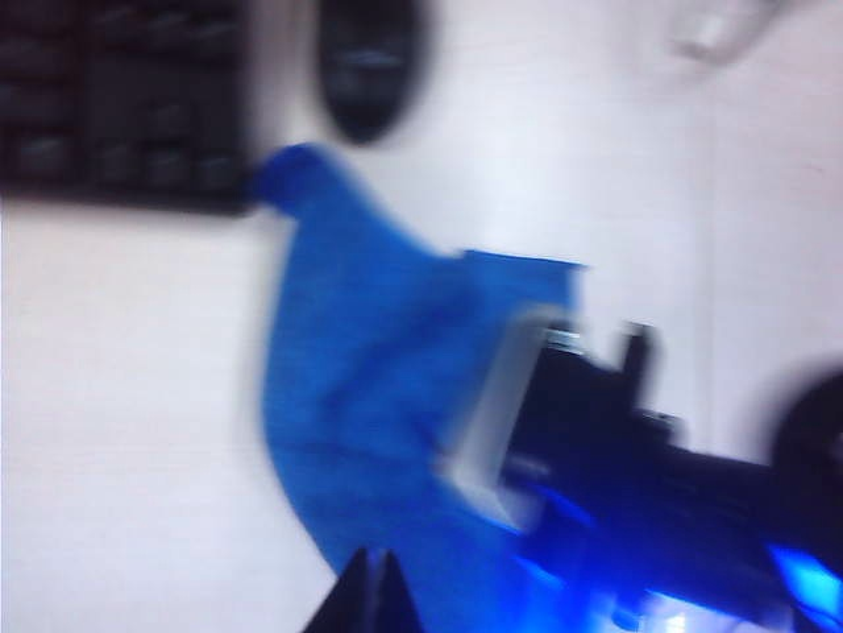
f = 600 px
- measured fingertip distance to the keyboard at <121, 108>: 0.245 metres
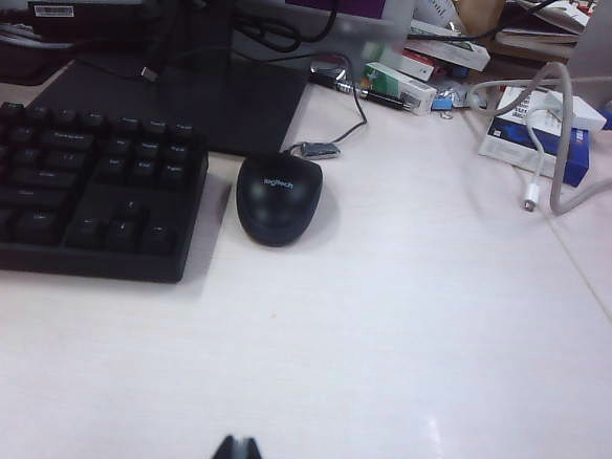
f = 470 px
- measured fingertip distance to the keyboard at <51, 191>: 0.245 metres
